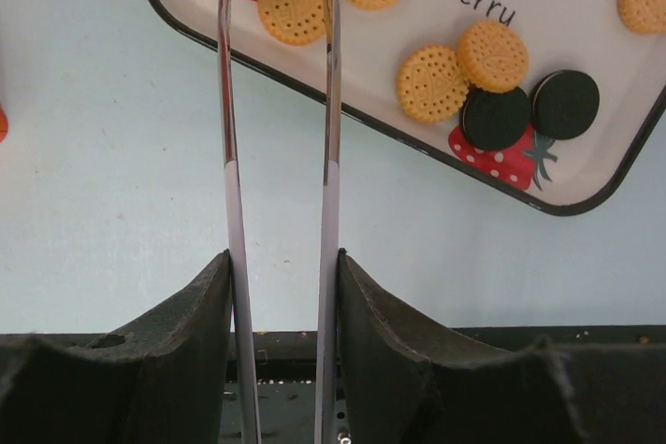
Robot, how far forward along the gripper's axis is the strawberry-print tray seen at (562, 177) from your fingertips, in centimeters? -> around 12.8 centimeters
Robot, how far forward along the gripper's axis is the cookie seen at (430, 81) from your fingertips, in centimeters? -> around 15.1 centimeters
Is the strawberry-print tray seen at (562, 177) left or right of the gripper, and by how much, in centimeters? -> 20.3 centimeters to the right
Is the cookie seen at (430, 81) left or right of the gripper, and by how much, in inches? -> 3.7 inches to the right
